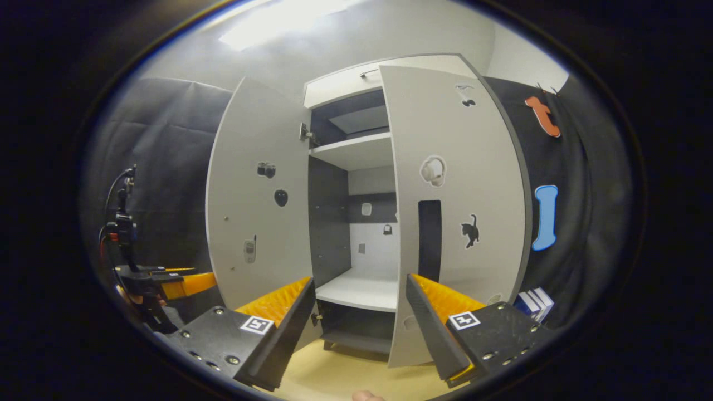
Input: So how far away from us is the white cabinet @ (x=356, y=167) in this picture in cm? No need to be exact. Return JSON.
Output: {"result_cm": 66}
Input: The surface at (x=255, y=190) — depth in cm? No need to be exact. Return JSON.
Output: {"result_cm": 28}
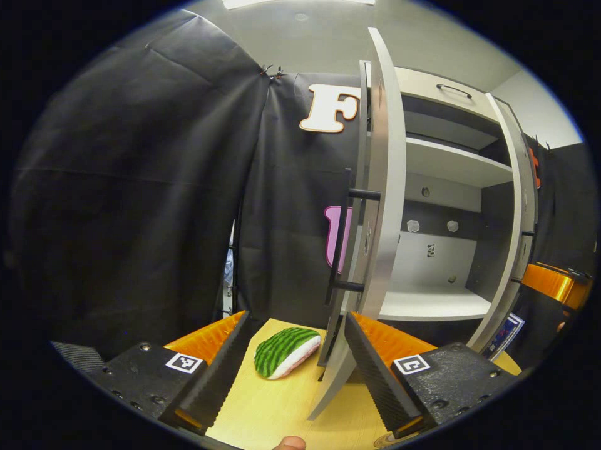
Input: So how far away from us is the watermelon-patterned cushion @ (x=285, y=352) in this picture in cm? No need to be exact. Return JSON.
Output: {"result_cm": 44}
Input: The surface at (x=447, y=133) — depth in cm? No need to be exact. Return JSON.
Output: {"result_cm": 48}
